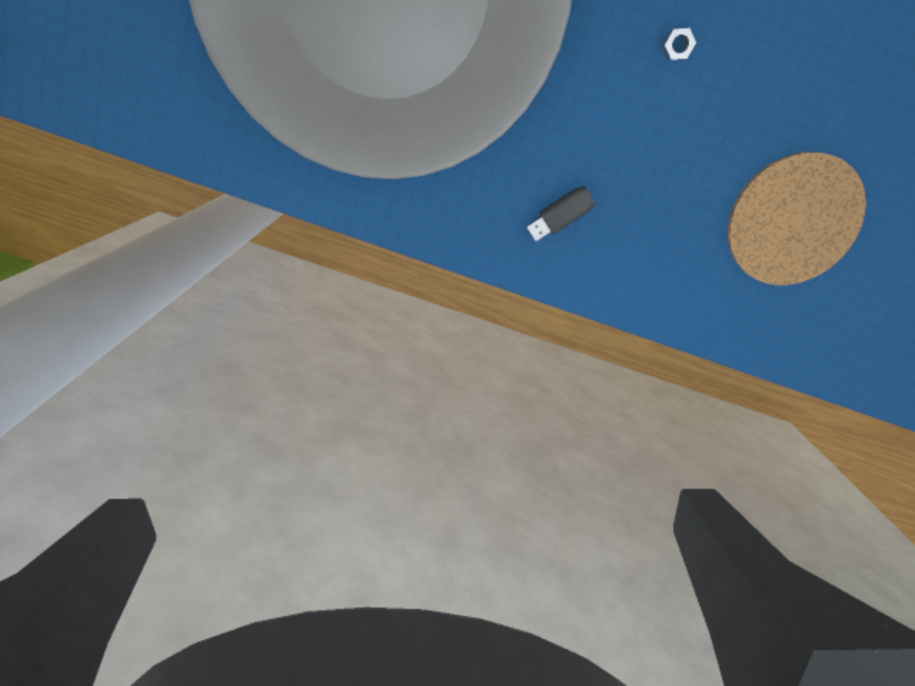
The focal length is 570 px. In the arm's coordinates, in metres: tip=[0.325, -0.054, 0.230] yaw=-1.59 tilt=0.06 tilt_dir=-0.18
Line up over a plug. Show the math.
Plug: at (562, 213)
Going straight down, the gripper lands at: (437, 212)
Gap right in the picture ≈ 0.083 m
Gap up in the picture ≈ 0.000 m
Picture right, in the arm's axes = (cos(yaw), sin(yaw)) = (cos(-1.59), sin(-1.59)) = (-0.019, -1.000)
Picture up, in the arm's axes = (-sin(yaw), cos(yaw)) = (1.000, -0.019)
Move = gap right × picture right + gap up × picture up = 0.083 × (-0.019, -1.000) + 0.000 × (1.000, -0.019) = (-0.002, -0.083) m
New position = tip + move = (0.325, -0.054) + (-0.002, -0.083) = (0.323, -0.137) m
Distance to move = √((-0.002)² + (-0.083)²) = 0.083 m
Lined up before moving (within 0.02 m)? 0.083 ≥ 0.02, so no
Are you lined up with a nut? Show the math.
Nut: at (686, 43)
Going straight down, the gripper lands at: (437, 212)
Gap right in the picture ≈ 0.153 m
Gap up in the picture ≈ 0.099 m
Picture right, in the arm's axes = (cos(yaw), sin(yaw)) = (cos(-1.59), sin(-1.59)) = (-0.019, -1.000)
Picture up, in the arm's axes = (-sin(yaw), cos(yaw)) = (1.000, -0.019)
Move = gap right × picture right + gap up × picture up = 0.153 × (-0.019, -1.000) + 0.099 × (1.000, -0.019) = (0.096, -0.155) m
New position = tip + move = (0.325, -0.054) + (0.096, -0.155) = (0.421, -0.209) m
Distance to move = √(0.096² + (-0.155)²) = 0.182 m
Lined up (within 0.02 m)? 0.182 ≥ 0.02, so no
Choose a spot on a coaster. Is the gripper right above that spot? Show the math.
Coaster: at (797, 217)
Going straight down, the gripper lands at: (437, 212)
Gap right in the picture ≈ 0.244 m
Gap up in the picture ≈ -0.007 m
Picture right, in the arm's axes = (cos(yaw), sin(yaw)) = (cos(-1.59), sin(-1.59)) = (-0.019, -1.000)
Picture up, in the arm's axes = (-sin(yaw), cos(yaw)) = (1.000, -0.019)
Move = gap right × picture right + gap up × picture up = 0.244 × (-0.019, -1.000) + (-0.007) × (1.000, -0.019) = (-0.012, -0.244) m
New position = tip + move = (0.325, -0.054) + (-0.012, -0.244) = (0.313, -0.298) m
Distance to move = √((-0.012)² + (-0.244)²) = 0.244 m
Lined up (within 0.02 m)? 0.244 ≥ 0.02, so no
